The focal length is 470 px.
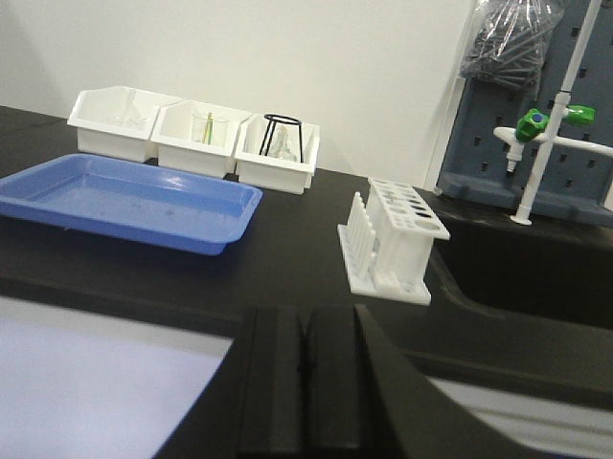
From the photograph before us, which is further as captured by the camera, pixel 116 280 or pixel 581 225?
pixel 581 225

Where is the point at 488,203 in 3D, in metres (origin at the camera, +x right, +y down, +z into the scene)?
(0.411, -0.029, 1.071)

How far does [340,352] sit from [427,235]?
507mm

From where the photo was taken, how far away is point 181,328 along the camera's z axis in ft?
1.586

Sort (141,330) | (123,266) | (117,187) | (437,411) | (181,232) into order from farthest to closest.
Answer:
(117,187) → (181,232) → (123,266) → (141,330) → (437,411)

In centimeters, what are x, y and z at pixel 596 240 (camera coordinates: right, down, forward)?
(60.9, 5.1, 100.6)

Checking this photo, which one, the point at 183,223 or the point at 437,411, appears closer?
the point at 437,411

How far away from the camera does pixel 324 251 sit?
676mm

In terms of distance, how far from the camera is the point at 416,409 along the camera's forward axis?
7.6 cm

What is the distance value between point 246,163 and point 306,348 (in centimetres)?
81.6

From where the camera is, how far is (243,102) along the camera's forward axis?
1.139 m

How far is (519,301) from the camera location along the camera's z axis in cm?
102.3

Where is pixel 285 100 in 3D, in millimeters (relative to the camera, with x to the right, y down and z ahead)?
(-48, -276, 1133)

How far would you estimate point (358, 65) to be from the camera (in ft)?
3.616

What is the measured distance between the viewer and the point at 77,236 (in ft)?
1.900

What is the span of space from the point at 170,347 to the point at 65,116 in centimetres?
89.4

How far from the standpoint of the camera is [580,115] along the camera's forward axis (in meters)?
0.946

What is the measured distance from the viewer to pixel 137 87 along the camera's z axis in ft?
3.738

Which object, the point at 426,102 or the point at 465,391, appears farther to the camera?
the point at 426,102

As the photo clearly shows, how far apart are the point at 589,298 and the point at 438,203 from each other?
37.0cm

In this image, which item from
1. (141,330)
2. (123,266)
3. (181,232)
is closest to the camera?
(141,330)

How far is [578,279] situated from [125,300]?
0.920 meters

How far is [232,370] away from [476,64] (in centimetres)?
104.6
